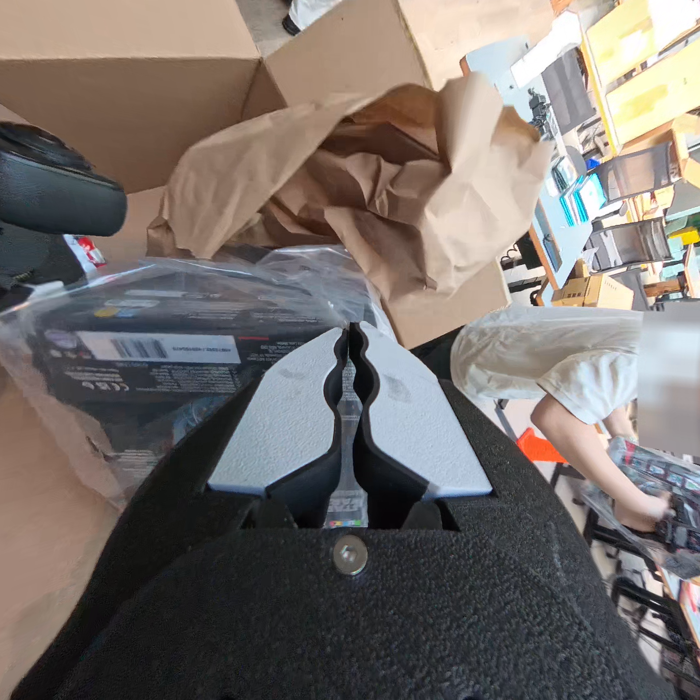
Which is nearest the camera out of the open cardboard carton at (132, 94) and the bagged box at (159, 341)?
the bagged box
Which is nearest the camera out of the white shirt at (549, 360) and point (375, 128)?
point (375, 128)
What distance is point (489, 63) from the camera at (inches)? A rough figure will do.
54in
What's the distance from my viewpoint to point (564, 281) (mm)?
1667mm
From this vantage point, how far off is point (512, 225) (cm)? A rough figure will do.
16cm
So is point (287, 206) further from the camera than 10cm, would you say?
yes
